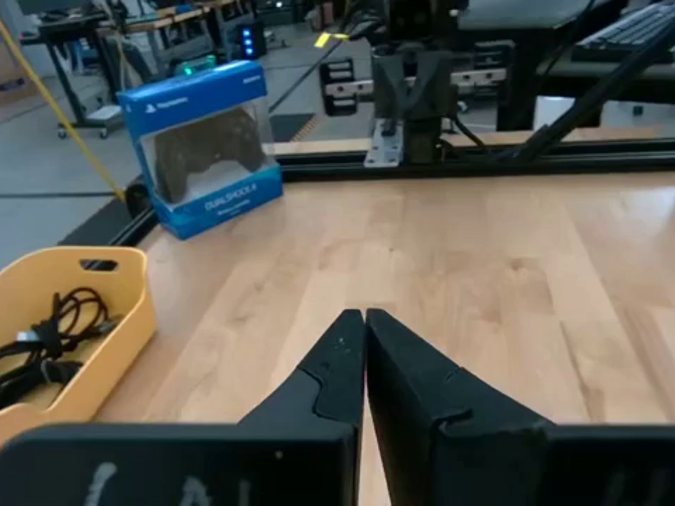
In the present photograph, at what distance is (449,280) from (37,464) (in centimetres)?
44.6

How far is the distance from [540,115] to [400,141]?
335mm

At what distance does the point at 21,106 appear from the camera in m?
5.283

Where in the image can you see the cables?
(14, 357)

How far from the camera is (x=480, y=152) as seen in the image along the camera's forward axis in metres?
0.676

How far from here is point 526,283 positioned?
443mm

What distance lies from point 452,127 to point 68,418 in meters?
0.666

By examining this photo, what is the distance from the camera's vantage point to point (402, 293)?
45.2cm

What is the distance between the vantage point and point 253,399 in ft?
1.173

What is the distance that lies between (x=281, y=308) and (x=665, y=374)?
31.8cm

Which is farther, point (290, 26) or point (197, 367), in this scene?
point (290, 26)

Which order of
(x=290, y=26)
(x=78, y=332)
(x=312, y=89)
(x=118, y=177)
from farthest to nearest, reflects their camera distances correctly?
(x=290, y=26) → (x=312, y=89) → (x=118, y=177) → (x=78, y=332)

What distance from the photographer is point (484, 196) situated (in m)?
0.601

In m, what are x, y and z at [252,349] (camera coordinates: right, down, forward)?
(-0.077, 0.087, 0.406)

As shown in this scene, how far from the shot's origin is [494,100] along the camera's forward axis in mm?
447

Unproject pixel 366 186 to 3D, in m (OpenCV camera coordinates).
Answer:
(0.041, -0.097, 0.666)

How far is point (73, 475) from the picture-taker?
0.035 meters
